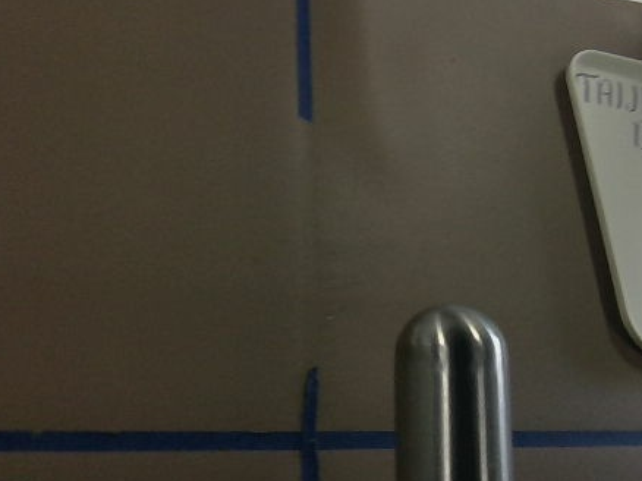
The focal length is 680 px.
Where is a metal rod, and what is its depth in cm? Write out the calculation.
Pixel: (453, 405)
Edges: (398, 433), (510, 432)
Size in the image = √((510 − 398)² + (433 − 432)²) = 112 px
Physical size ≈ 2.3 cm
Depth = focal length × physical size ÷ size in the image = 680 × 2.3 ÷ 112 = 14.0 cm
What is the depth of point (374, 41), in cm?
49.9
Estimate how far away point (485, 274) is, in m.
0.460
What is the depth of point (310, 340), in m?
0.391
